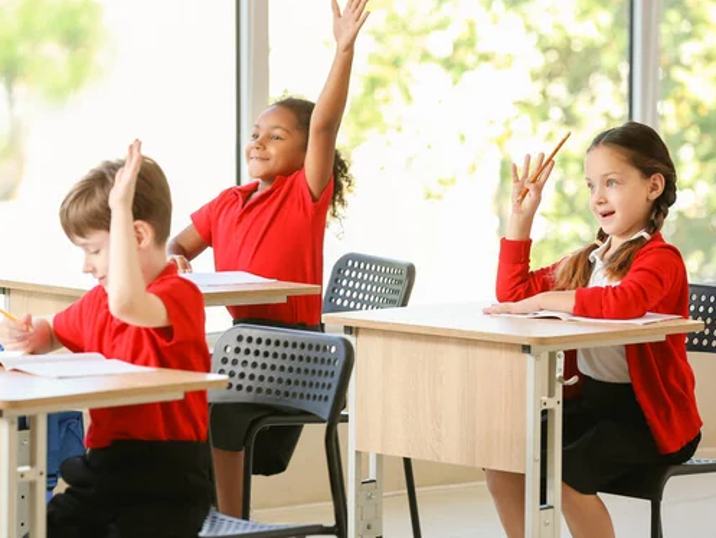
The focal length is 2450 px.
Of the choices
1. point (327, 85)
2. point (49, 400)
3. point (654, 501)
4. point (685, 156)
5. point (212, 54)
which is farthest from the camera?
point (685, 156)

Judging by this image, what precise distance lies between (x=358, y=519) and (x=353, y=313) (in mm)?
438

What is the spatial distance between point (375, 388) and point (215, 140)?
2.33m

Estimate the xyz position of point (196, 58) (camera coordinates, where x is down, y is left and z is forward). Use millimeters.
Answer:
(-624, 479, 7259)

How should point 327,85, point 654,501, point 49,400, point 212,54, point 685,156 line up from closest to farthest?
point 49,400
point 654,501
point 327,85
point 212,54
point 685,156

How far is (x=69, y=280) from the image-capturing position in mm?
6254

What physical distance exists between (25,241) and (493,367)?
2.33m

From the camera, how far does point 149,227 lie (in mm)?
4174

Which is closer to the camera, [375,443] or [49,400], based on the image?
[49,400]

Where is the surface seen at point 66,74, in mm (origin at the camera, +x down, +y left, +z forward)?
(-545, 816, 6859)

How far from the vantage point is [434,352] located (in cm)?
499

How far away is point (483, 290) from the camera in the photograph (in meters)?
8.34

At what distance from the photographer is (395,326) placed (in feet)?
16.5

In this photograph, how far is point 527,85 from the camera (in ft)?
27.6

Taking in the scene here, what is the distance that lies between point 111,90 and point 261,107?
0.58 meters

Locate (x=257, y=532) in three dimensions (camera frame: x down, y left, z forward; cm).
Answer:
(44, 17, 412)

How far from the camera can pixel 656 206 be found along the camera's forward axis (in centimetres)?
552

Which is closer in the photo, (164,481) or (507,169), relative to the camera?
(164,481)

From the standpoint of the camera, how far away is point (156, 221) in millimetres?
4193

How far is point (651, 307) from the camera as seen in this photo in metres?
5.25

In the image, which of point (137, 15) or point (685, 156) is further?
point (685, 156)

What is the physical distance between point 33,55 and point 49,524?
2.92 m

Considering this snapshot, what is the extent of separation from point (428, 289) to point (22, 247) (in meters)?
1.79
